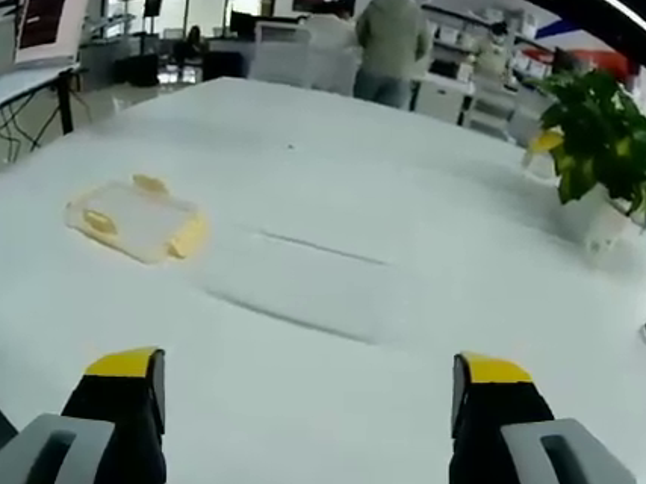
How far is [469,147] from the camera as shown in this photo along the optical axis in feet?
2.73

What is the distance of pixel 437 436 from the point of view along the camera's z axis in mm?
201

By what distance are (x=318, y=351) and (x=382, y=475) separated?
0.12 metres

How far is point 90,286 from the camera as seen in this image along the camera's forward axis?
0.25m

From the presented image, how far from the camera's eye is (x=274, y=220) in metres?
0.39

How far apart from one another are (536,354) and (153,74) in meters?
5.28

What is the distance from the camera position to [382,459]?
184mm

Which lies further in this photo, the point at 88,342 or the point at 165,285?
the point at 165,285

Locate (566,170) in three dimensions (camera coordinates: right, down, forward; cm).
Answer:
(44.3, -11.6, 44.4)

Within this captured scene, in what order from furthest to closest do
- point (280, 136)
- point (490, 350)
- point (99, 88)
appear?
point (99, 88) → point (280, 136) → point (490, 350)

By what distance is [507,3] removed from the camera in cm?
349.1

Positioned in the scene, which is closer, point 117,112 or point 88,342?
point 88,342

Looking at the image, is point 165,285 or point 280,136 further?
point 280,136

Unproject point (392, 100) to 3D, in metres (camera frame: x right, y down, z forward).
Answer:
(0.605, -1.182, 2.475)

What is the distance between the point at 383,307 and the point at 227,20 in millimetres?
5239

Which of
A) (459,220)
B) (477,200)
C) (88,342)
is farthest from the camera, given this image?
(477,200)

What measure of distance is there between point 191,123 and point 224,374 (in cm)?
59.6

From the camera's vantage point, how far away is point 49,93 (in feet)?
10.59

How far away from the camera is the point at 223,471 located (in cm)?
16.0

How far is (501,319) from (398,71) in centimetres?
251.8

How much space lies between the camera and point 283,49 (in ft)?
4.54

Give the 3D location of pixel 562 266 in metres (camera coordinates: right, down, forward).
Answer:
(0.386, 0.049, 0.411)

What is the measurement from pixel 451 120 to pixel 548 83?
2884 mm
